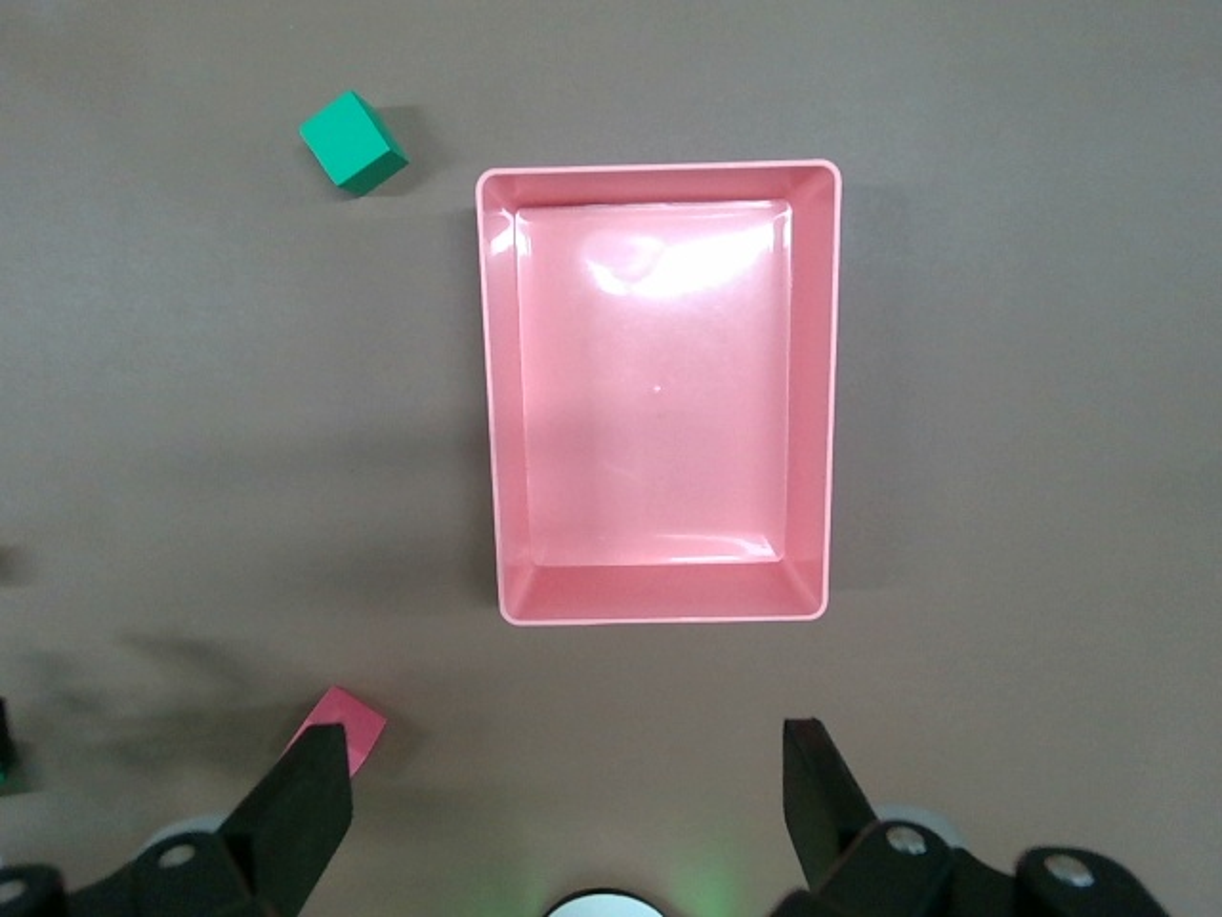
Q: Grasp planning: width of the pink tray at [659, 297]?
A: I'd put it at 0.245 m.
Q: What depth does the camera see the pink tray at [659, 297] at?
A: Looks like 0.594 m.
